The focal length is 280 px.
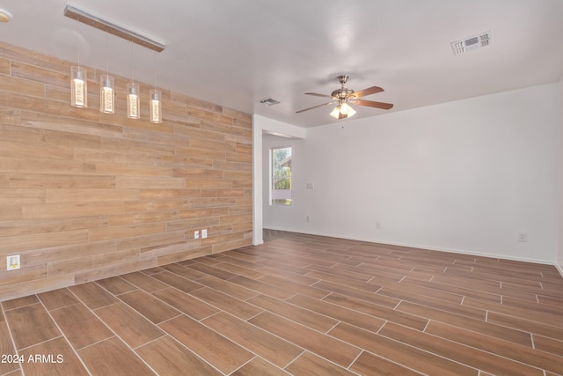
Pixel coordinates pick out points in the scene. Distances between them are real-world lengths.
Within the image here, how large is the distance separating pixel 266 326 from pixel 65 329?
4.90 feet

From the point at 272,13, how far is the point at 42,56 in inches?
95.8

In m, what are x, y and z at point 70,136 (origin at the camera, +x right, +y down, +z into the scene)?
(-2.26, -0.55, 2.98)

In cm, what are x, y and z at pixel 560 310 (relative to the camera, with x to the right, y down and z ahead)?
(241, 106, 240)

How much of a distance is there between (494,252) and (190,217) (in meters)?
4.63

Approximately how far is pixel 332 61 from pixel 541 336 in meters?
2.92

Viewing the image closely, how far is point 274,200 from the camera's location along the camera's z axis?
7.16 meters

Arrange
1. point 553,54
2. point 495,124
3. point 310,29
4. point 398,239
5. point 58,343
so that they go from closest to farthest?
point 58,343 < point 310,29 < point 553,54 < point 495,124 < point 398,239

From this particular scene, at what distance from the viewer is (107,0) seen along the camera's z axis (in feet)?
6.57

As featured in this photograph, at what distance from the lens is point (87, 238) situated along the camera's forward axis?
3090 mm

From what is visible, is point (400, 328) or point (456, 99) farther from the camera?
point (456, 99)

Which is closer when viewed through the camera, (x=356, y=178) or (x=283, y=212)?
(x=356, y=178)

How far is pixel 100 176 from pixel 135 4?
195 cm

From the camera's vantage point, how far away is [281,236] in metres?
6.03

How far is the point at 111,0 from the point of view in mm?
2004

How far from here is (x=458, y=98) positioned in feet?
14.2

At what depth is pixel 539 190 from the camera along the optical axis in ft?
12.8

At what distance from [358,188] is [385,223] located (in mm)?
866

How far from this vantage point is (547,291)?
2.83 metres

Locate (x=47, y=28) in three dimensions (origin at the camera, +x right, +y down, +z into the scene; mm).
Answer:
(-1996, -1361, 2373)

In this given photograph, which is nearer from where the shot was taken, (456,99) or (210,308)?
(210,308)

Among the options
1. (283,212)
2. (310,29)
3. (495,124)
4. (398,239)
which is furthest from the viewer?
(283,212)

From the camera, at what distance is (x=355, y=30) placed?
7.91ft
